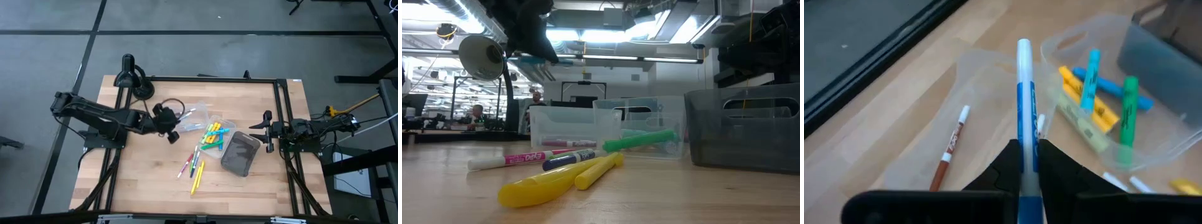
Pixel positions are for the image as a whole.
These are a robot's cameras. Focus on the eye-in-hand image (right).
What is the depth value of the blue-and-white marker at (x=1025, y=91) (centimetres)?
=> It's roughly 11.3 cm from the lens.
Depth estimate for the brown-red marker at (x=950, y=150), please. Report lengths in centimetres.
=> Around 28.5 cm.
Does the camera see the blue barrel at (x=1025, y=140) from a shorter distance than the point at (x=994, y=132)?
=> yes
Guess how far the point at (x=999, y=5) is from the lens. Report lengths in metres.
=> Depth: 0.473 m.
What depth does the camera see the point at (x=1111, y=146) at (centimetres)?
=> It's roughly 26.8 cm from the lens.
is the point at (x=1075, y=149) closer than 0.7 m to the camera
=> yes
